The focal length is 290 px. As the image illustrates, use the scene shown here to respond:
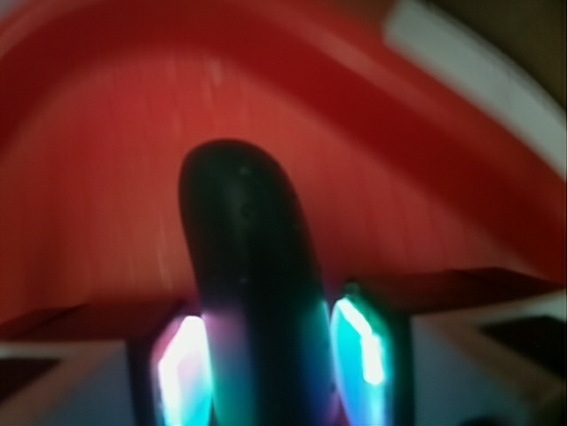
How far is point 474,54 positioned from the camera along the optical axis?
8.3 centimetres

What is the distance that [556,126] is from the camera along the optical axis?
84 mm

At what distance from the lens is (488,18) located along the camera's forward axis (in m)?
0.084

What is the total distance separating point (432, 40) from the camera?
0.269 ft

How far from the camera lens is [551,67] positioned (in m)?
0.084

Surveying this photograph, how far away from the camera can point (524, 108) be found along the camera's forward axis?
0.083 m

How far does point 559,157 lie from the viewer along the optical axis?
8.3 cm

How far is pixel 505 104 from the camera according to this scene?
0.272ft

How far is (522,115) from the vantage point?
83 mm
